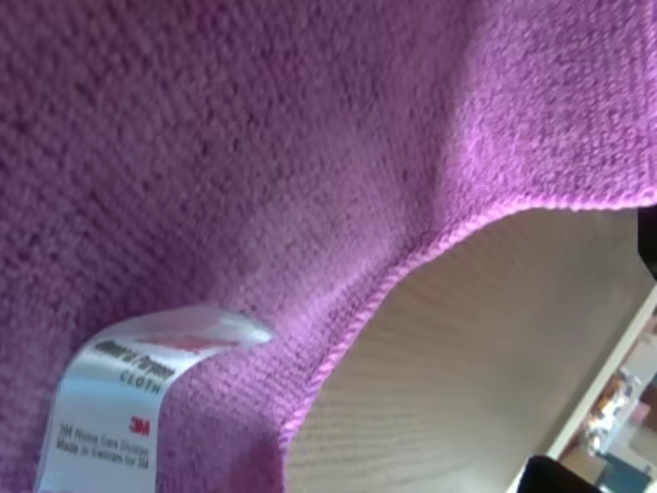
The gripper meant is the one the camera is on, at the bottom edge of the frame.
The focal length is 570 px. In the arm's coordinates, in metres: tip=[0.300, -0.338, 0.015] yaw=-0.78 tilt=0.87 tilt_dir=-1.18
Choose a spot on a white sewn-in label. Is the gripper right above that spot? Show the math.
White sewn-in label: at (122, 371)
Going straight down, the gripper lands at: (237, 424)
Gap right in the image ≈ -0.015 m
Gap up in the image ≈ 0.025 m
Image right, in the arm's axes = (cos(yaw), sin(yaw)) = (cos(-0.78), sin(-0.78)) = (0.711, -0.703)
Image up, in the arm's axes = (-sin(yaw), cos(yaw)) = (0.703, 0.711)
Move = gap right × image right + gap up × image up = -0.015 × (0.711, -0.703) + 0.025 × (0.703, 0.711) = (0.007, 0.028) m
Target = tip + move = (0.300, -0.338) + (0.007, 0.028) = (0.307, -0.310) m
Length of the move = √(0.007² + 0.028²) = 0.029 m
Lined up (within 0.02 m)? 0.029 ≥ 0.02, so no
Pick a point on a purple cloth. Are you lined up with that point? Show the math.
Purple cloth: at (68, 150)
Going straight down, the gripper lands at: (237, 424)
Gap right in the image ≈ -0.012 m
Gap up in the image ≈ 0.059 m
Image right, in the arm's axes = (cos(yaw), sin(yaw)) = (cos(-0.78), sin(-0.78)) = (0.711, -0.703)
Image up, in the arm's axes = (-sin(yaw), cos(yaw)) = (0.703, 0.711)
Move = gap right × image right + gap up × image up = -0.012 × (0.711, -0.703) + 0.059 × (0.703, 0.711) = (0.033, 0.050) m
Target = tip + move = (0.300, -0.338) + (0.033, 0.050) = (0.333, -0.288) m
Length of the move = √(0.033² + 0.050²) = 0.060 m
Lined up (within 0.02 m)? 0.060 ≥ 0.02, so no
